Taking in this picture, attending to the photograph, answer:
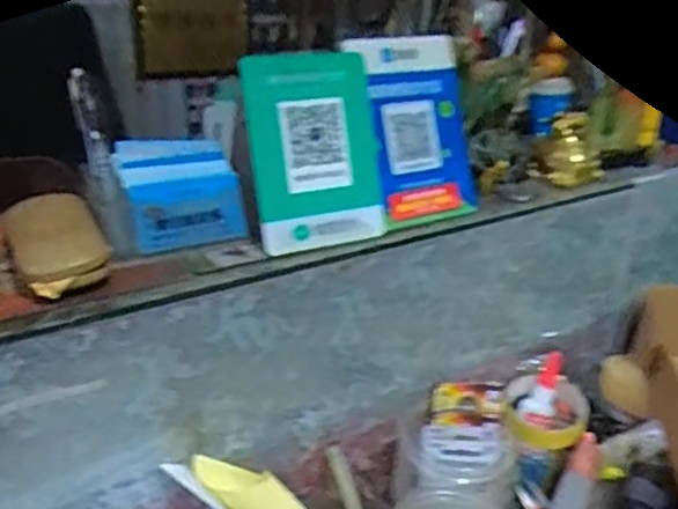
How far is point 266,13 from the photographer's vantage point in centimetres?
269.1

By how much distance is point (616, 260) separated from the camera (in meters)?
0.814

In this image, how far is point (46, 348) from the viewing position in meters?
0.480

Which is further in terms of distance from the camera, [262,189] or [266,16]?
[266,16]

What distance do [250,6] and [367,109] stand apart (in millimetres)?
2214

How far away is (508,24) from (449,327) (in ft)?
1.079

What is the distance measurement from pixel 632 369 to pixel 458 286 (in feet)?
0.767

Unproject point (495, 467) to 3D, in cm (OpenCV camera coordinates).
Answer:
(13.0, 17.8, 57.4)

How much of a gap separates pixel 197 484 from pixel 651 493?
1.585ft

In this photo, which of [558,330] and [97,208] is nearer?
[97,208]

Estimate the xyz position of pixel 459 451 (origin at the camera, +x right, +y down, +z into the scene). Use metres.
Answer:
(0.098, 0.161, 0.562)

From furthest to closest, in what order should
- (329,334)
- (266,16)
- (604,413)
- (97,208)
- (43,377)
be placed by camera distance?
(266,16), (604,413), (329,334), (97,208), (43,377)

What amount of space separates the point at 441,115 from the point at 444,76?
1.45 inches

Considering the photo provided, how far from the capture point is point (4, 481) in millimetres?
487

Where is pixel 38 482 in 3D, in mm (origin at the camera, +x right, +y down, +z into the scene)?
(-218, 166, 501)

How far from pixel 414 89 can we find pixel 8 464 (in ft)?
1.499

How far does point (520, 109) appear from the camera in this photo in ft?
2.582

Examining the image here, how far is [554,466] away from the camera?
69.3 cm

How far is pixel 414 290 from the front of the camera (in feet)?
2.134

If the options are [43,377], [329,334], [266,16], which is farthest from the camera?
[266,16]

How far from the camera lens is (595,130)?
0.812 m

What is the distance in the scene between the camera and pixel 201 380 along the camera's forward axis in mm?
550

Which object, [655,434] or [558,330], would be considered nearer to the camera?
[655,434]
